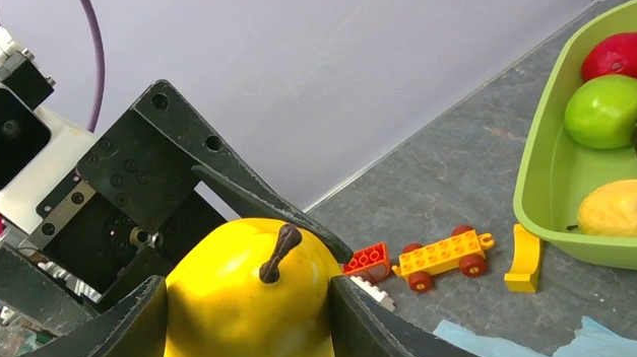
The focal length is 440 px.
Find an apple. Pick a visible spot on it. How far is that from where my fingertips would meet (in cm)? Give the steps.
Where the fingertips would meet: pixel (250, 285), depth ≈ 14.9 cm
Apple: pixel (613, 101), depth ≈ 45.2 cm
Ahead = object depth - fingertip depth = 45.2 - 14.9 = 30.3 cm
Right of the fingertips ≈ 37.5 cm
Down from the fingertips ≈ -15.6 cm
Total distance = sqrt(ahead^2 + right^2 + down^2) = sqrt(30.3^2 + 37.5^2 + (-15.6)^2) = 50.7 cm
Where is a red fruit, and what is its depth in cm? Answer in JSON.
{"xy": [622, 55], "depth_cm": 48.6}
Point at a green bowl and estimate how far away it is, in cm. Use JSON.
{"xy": [565, 169], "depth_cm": 50.0}
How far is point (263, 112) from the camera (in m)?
0.75
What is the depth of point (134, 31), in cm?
64.3
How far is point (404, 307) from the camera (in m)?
0.55
